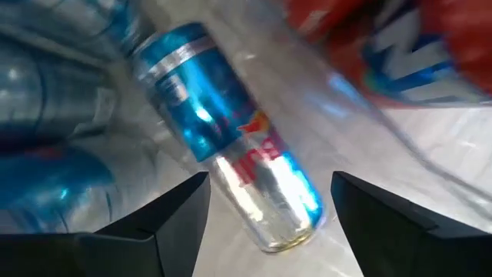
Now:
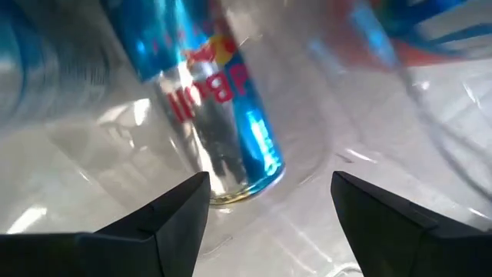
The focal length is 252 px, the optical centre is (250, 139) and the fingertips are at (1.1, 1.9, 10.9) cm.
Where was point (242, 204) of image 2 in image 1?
[294, 250]
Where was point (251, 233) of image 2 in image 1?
[299, 275]
